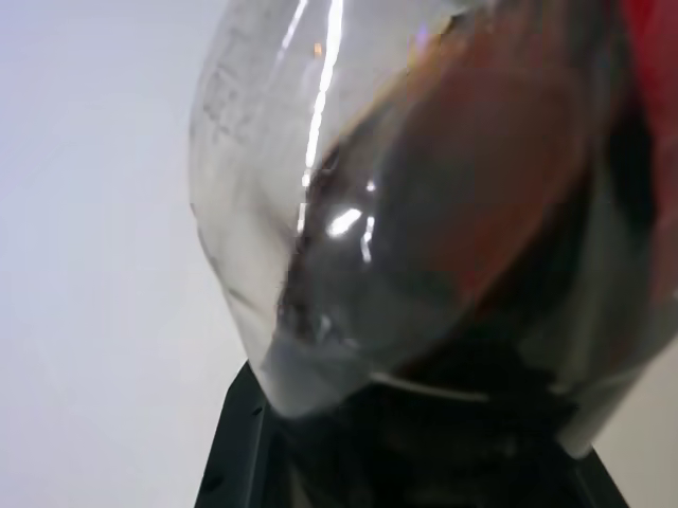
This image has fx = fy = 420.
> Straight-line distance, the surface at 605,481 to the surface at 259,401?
65mm
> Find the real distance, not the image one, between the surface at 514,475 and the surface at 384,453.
26mm
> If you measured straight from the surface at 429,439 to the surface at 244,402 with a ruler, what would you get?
33mm
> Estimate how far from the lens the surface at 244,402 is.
76mm
